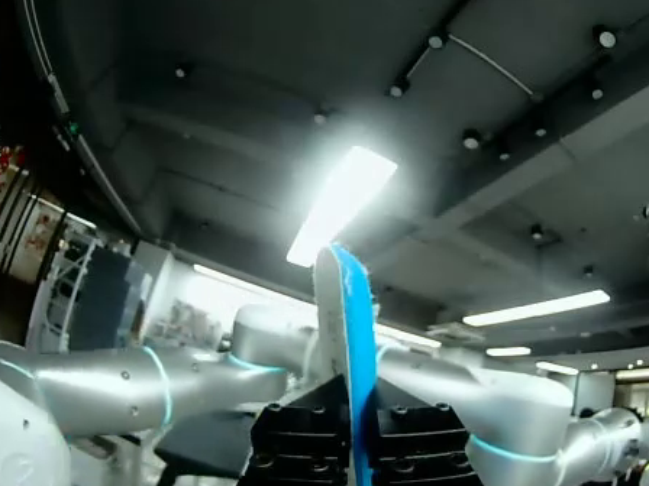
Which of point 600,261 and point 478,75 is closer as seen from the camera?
point 478,75

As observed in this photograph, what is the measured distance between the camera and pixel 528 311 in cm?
318.9

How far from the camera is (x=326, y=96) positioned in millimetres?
2281

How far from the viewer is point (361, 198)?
2.438 metres

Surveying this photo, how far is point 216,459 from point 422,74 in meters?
2.543

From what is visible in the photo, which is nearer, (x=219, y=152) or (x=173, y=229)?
(x=219, y=152)

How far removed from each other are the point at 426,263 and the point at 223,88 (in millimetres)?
3175

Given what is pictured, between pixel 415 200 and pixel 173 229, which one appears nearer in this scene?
pixel 415 200

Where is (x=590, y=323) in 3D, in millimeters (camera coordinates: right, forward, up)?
(4739, 3818, -1346)

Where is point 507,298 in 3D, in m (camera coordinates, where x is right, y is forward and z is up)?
(2.725, 3.940, -0.798)

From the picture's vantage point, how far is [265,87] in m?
2.339

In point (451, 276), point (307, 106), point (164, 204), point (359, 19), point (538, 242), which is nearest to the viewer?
point (359, 19)

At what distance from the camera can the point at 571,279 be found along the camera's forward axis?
3.082 m

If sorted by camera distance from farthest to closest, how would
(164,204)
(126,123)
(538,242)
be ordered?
(164,204), (126,123), (538,242)

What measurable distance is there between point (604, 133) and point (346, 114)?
1939 mm

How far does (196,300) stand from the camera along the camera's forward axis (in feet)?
17.130

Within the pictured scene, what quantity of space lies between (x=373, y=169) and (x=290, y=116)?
3.273ft

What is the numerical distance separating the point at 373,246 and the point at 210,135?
240.5 centimetres

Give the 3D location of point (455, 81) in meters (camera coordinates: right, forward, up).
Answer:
(0.863, 1.770, 1.144)

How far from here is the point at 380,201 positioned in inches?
126.25

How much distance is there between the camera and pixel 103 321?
54.07 inches

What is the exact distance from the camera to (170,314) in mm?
4976

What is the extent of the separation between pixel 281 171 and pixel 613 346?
6756mm
